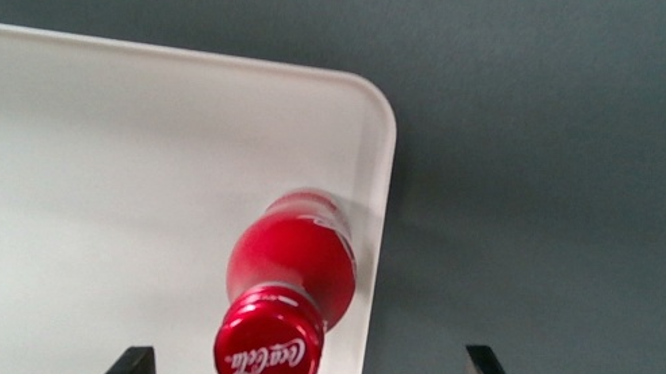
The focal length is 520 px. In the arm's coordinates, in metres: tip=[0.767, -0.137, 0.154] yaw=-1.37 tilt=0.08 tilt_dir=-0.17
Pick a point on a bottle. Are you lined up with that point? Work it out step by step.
Bottle: at (274, 296)
Spot straight below the gripper: (304, 355)
Error right in the picture: about -0.007 m
Error up in the picture: about 0.020 m
Picture right, in the arm's axes = (cos(yaw), sin(yaw)) = (cos(-1.37), sin(-1.37)) = (0.199, -0.980)
Picture up, in the arm's axes = (-sin(yaw), cos(yaw)) = (0.980, 0.199)
Move = error right * picture right + error up * picture up = -0.007 * (0.199, -0.980) + 0.020 * (0.980, 0.199) = (0.018, 0.011) m
New position = tip + move = (0.767, -0.137) + (0.018, 0.011) = (0.785, -0.126) m
Distance to move = sqrt(0.018^2 + 0.011^2) = 0.021 m
Lined up (within 0.02 m)? 0.021 >= 0.02, so no
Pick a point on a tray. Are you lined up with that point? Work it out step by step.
Tray: at (85, 176)
Spot straight below the gripper: (304, 355)
Error right in the picture: about -0.130 m
Error up in the picture: about 0.049 m
Picture right, in the arm's axes = (cos(yaw), sin(yaw)) = (cos(-1.37), sin(-1.37)) = (0.199, -0.980)
Picture up, in the arm's axes = (-sin(yaw), cos(yaw)) = (0.980, 0.199)
Move = error right * picture right + error up * picture up = -0.130 * (0.199, -0.980) + 0.049 * (0.980, 0.199) = (0.022, 0.137) m
New position = tip + move = (0.767, -0.137) + (0.022, 0.137) = (0.789, 0.000) m
Distance to move = sqrt(0.022^2 + 0.137^2) = 0.139 m
Lined up (within 0.02 m)? 0.139 >= 0.02, so no
